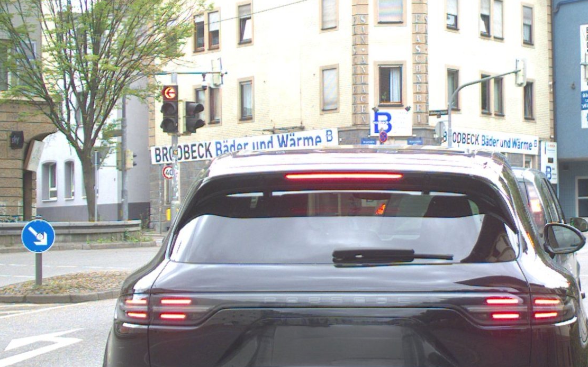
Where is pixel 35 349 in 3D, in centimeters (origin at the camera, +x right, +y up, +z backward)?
(-227, -145, -1600)

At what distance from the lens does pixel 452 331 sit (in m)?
6.50

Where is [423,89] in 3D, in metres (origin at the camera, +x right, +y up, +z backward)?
(5.00, 3.61, -70.02)

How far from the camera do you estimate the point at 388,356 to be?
6581 millimetres

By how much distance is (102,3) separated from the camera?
183ft

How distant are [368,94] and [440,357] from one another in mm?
64072

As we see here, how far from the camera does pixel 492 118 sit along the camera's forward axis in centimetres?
7355

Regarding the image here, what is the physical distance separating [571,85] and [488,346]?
73.9 meters

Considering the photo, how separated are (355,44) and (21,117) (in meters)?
16.9

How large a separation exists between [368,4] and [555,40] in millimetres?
11690

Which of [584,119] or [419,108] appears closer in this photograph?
[419,108]

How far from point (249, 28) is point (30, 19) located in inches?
756

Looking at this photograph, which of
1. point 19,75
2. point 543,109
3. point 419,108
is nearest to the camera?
point 19,75

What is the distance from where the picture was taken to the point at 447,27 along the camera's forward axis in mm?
70693

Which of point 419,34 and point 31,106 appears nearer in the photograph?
point 31,106

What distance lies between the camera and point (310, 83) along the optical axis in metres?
73.5

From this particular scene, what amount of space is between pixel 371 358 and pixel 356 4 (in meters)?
64.9

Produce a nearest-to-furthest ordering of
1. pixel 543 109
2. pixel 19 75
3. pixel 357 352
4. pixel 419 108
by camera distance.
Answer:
pixel 357 352, pixel 19 75, pixel 419 108, pixel 543 109

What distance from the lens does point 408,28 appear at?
70.1 m

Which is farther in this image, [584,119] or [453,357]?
[584,119]

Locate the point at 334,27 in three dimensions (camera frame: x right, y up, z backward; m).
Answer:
(1.61, 6.19, -72.20)

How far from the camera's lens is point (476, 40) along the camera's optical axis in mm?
72543

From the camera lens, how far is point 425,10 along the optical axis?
70105mm
